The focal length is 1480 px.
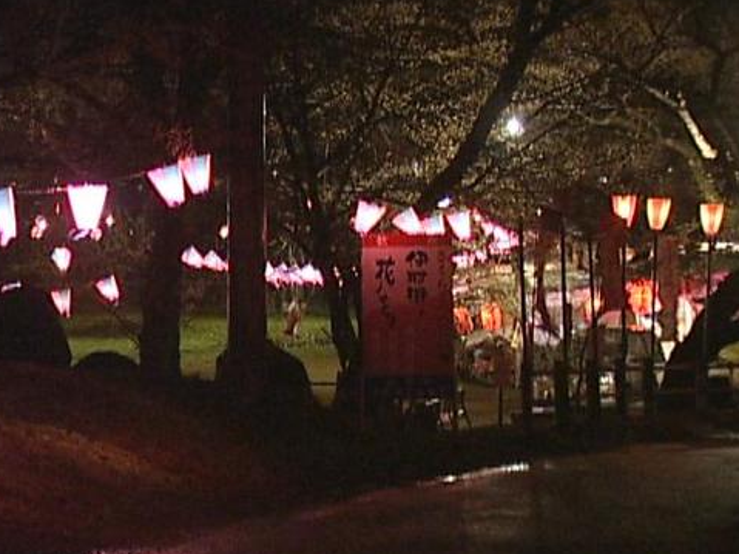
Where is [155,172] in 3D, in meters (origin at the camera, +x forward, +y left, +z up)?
(21.72, 3.16, 1.55)

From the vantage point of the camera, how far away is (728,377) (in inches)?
1233

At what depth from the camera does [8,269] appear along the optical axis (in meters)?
34.7

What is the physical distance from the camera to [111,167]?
22.7m

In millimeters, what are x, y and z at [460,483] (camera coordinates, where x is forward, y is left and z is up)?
(19044, -1167, -2653)

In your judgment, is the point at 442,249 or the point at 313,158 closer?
the point at 442,249

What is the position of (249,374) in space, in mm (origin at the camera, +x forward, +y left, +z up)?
(22684, 1848, -1493)

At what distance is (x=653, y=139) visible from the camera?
32116 millimetres

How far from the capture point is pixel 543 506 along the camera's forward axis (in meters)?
16.4

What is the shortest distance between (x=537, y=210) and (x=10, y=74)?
14.0 m

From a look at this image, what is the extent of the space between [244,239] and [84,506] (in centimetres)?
724

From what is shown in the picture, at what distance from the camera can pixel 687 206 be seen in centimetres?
3888

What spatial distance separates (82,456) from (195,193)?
20.9 feet

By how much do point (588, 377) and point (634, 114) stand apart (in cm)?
636

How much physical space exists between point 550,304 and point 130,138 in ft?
77.1

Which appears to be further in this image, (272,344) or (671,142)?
(671,142)

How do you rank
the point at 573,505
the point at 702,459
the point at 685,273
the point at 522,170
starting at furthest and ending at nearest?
the point at 685,273 → the point at 522,170 → the point at 702,459 → the point at 573,505

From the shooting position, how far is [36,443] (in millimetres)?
17092

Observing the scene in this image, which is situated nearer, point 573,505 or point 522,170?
point 573,505

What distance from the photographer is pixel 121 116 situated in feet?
75.0

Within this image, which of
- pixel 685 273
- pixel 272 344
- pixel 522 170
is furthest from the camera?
pixel 685 273

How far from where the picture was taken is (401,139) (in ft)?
98.3

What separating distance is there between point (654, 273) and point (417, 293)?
9.00 metres
